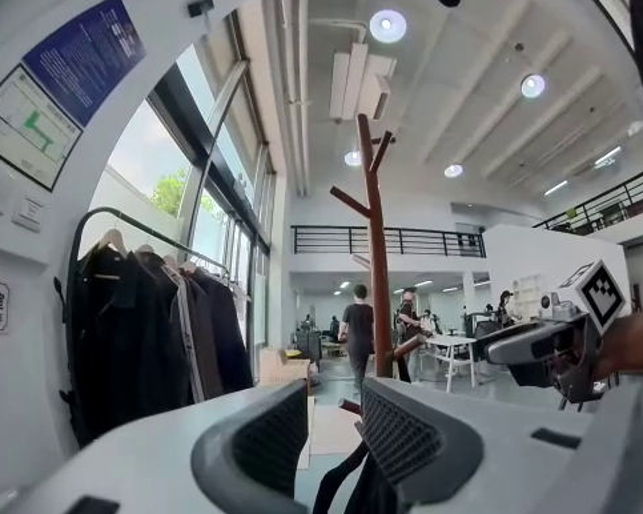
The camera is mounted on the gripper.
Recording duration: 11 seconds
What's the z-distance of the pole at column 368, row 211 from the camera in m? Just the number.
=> 0.39
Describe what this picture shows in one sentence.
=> A wide-angle view past dark gripper fingers shows a wooden coat stand, a rack of dark clothes beside tall windows, and people in a bright, high-ceilinged room with a railed upper level.
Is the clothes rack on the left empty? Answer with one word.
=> No
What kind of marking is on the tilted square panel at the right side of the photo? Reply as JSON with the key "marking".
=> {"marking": "black and white blocky fiducial pattern"}
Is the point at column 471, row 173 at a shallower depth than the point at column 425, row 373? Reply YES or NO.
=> NO
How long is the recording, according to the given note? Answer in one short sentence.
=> The recording is 11 seconds long.
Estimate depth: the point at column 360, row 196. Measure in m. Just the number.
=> 5.59
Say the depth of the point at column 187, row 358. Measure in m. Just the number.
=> 0.50
